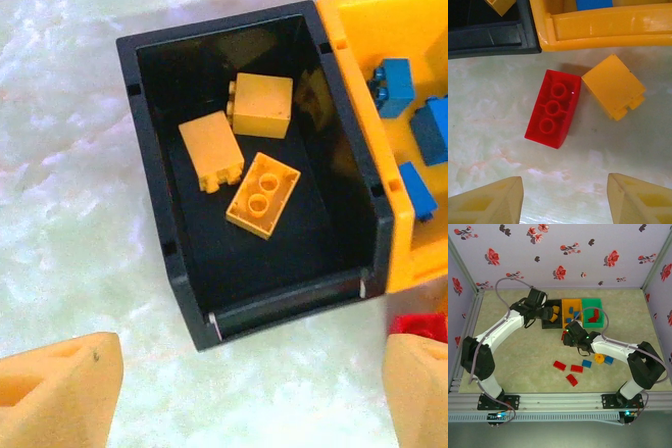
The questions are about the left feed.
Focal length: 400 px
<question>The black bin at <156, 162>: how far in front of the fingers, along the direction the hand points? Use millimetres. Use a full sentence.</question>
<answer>The forward distance from the fingertips along the tool axis to the black bin at <156, 162> is 123 mm.</answer>
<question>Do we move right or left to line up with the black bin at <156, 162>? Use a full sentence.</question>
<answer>Aligning the TCP with the black bin at <156, 162> requires a shift to the left.</answer>
